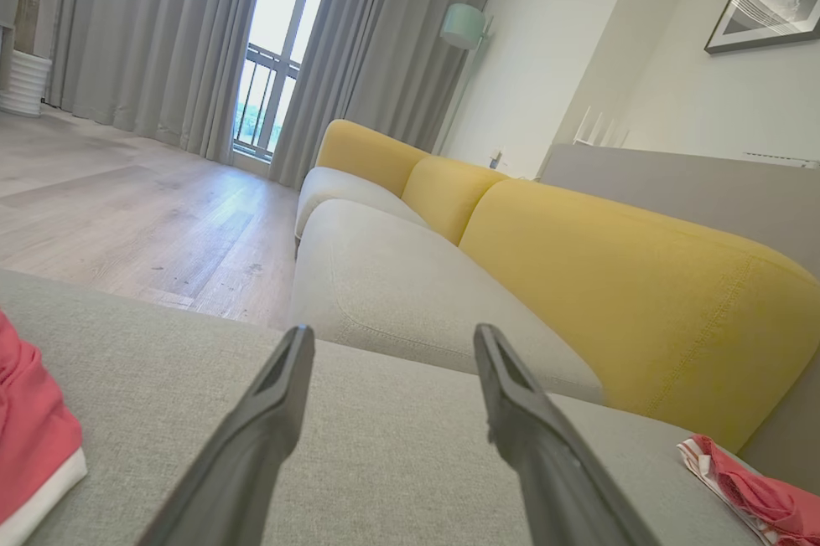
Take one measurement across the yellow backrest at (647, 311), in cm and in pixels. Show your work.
True span ≈ 110.6 cm
Edge pixels: (460, 242), (802, 368)
Span in pixels = √((802 - 460)² + (368 - 242)²) = 364 px
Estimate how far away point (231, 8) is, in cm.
297.4
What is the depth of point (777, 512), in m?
0.35
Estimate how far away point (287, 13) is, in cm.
318.1
